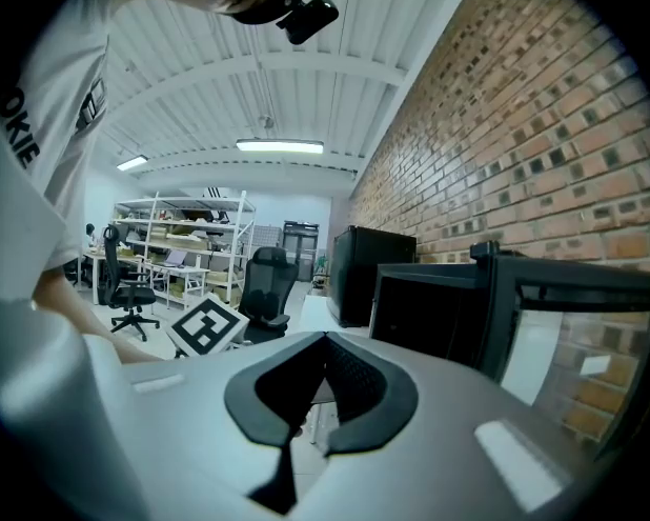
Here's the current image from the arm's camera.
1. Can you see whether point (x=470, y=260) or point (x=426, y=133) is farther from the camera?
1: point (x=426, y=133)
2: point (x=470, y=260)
1
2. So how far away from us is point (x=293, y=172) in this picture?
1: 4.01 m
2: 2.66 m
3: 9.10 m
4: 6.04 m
2
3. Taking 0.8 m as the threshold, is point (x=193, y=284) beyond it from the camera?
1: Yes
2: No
1
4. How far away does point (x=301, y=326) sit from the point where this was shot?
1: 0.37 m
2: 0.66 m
2
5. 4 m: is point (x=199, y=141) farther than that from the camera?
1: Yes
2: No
2
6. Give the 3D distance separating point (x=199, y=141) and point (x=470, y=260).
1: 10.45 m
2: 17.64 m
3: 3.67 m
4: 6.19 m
3
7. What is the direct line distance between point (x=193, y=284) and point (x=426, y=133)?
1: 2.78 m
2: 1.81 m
1
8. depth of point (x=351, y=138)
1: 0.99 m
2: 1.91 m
2
